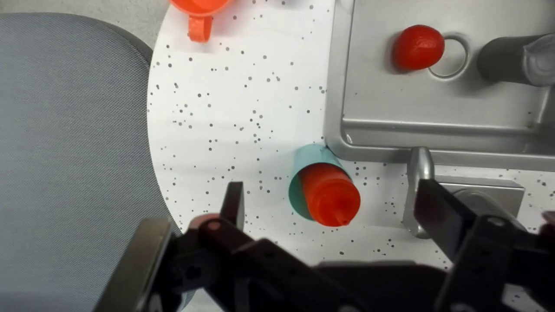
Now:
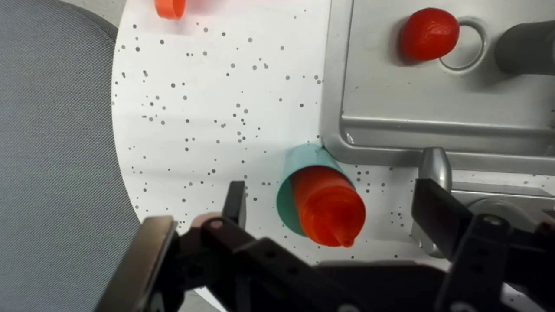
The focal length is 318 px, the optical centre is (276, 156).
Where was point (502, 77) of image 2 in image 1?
[484, 84]
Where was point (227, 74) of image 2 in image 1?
[245, 86]
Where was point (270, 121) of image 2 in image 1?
[282, 124]
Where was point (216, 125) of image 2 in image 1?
[235, 128]
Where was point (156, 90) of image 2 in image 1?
[185, 99]
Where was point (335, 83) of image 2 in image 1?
[336, 93]
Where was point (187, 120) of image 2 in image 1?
[211, 124]
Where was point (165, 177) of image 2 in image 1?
[192, 173]
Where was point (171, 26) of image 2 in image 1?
[199, 46]
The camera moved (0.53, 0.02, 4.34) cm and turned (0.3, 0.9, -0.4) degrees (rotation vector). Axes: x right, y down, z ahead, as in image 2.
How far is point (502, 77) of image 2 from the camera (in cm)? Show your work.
Match in image 1: (484, 84)
Lens distortion: small
Without the rotation = (484, 84) rotated by (-0.3, -0.9, 0.4) degrees = (477, 88)
Shift in x = 477 − 502 = -25 px
Pixels from centre = 477 − 276 = 201 px
Depth = (focal length × move right − pixels from centre × move ahead) ÷ shift = (318 × 0.53 − 201 × 4.34) ÷ (-25) = (168.54 − 872.34) ÷ (-25) = -703.8 ÷ (-25) = 28.2 cm
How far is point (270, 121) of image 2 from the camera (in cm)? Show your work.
Match in image 1: (282, 124)
Lens distortion: small
Without the rotation = (282, 124) rotated by (-0.3, -0.9, 0.4) degrees = (277, 126)
Shift in x = 277 − 270 = 7 px, too small to triangulate
Depth by eye ≈ 24.4 cm
